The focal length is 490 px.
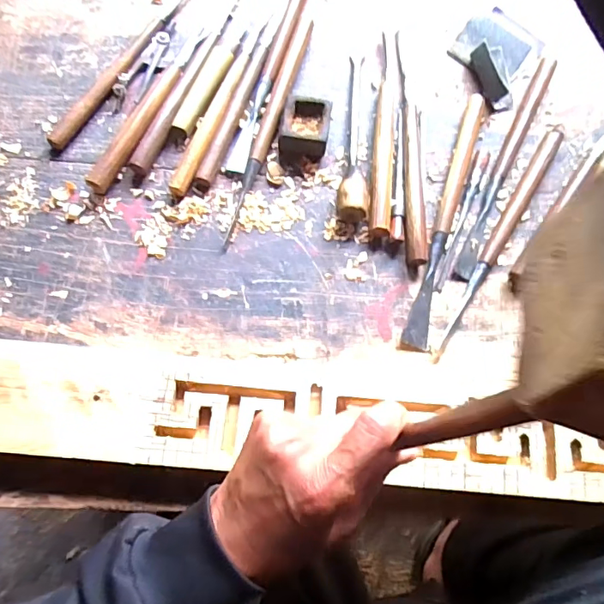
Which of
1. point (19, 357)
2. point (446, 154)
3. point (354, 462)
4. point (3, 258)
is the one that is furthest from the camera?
point (446, 154)

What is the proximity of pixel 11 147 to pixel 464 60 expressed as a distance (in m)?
0.457

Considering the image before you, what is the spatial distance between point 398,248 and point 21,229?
13.36 inches

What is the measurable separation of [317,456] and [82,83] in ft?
1.419

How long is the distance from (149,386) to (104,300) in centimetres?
9.9

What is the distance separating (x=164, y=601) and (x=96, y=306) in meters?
0.239

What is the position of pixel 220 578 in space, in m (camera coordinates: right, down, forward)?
(-0.049, 0.166, 0.295)

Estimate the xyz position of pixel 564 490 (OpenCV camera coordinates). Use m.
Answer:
(0.199, 0.143, 0.374)

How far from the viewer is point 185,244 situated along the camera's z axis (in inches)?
17.50

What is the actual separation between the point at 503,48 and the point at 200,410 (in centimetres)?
46.7

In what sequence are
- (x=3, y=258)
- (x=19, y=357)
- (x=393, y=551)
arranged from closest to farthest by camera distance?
(x=19, y=357), (x=3, y=258), (x=393, y=551)

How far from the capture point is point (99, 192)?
444mm

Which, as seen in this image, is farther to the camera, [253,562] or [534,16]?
[534,16]

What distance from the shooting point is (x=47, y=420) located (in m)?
0.364

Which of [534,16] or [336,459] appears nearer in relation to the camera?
[336,459]

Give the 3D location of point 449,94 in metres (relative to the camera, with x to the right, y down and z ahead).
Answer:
(0.151, -0.213, 0.505)

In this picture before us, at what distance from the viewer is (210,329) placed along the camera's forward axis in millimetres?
422

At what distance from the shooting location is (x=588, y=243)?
141 mm

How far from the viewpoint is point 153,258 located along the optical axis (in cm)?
43.7

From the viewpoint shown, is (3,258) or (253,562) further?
(3,258)

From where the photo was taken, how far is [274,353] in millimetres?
418

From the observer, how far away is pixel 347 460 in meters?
0.262

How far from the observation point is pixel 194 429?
38.1cm
